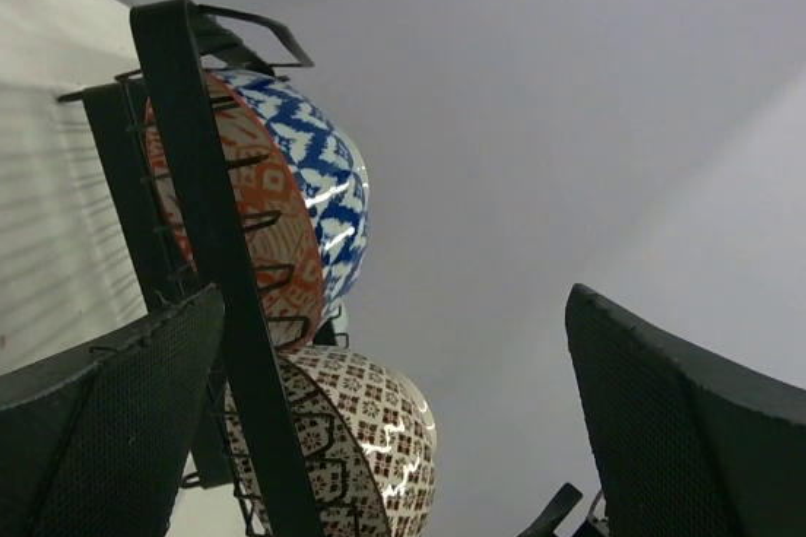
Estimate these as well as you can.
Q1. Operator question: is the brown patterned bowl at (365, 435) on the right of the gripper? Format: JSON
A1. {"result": false}

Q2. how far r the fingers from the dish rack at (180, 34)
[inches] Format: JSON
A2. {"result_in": 4.5}

